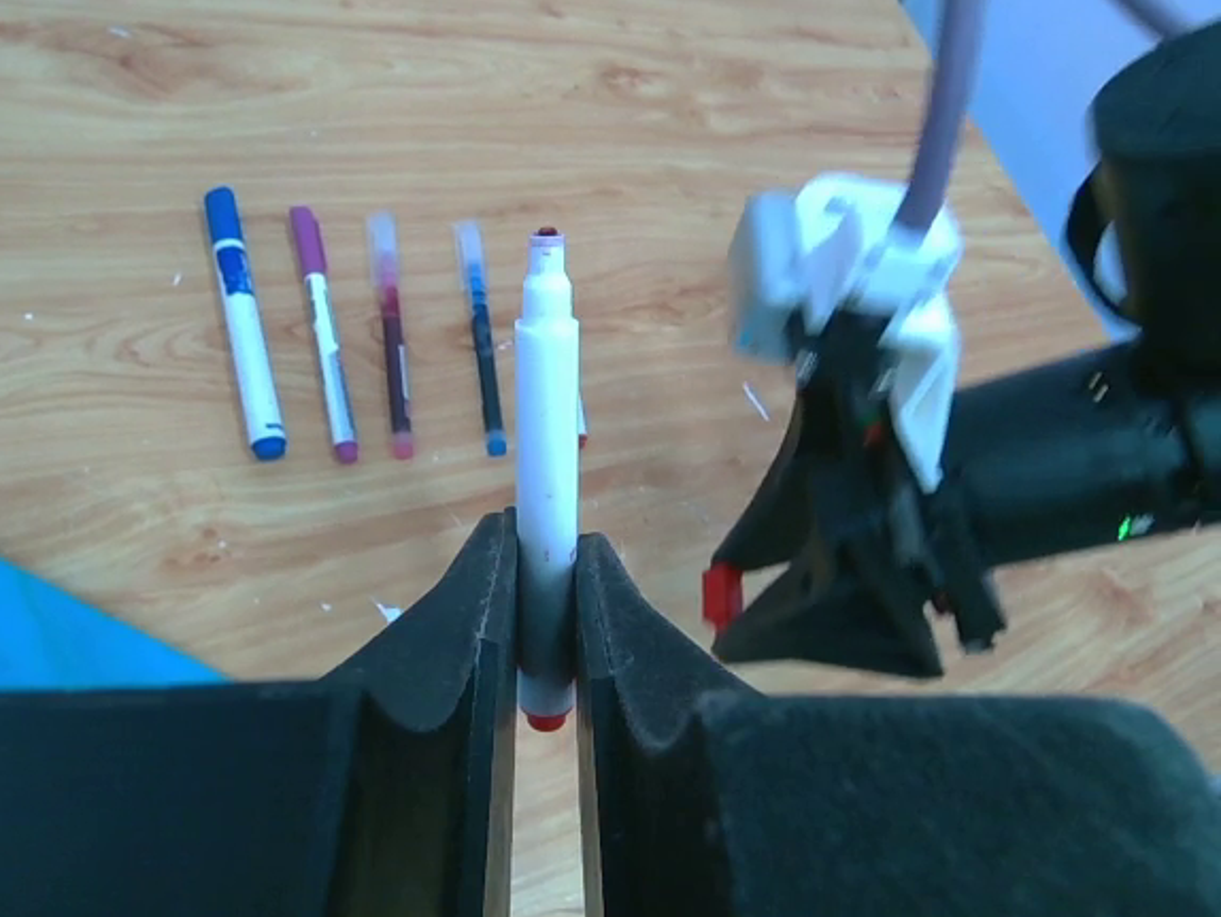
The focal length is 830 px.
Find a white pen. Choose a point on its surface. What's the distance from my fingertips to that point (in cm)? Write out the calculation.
Where the fingertips would meet: pixel (549, 545), depth ~ 14.9 cm
White pen: pixel (545, 403), depth ~ 11.8 cm
Forward = object depth - fingertip depth = 11.8 - 14.9 = -3.1 cm
Right of the fingertips ~ 0.0 cm
Down from the fingertips ~ -2.4 cm
Distance = sqrt(forward**2 + right**2 + down**2) = sqrt((-3.1)**2 + 0.0**2 + (-2.4)**2) = 3.9 cm
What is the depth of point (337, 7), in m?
0.51
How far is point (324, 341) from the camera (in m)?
0.40
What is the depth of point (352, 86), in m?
0.49
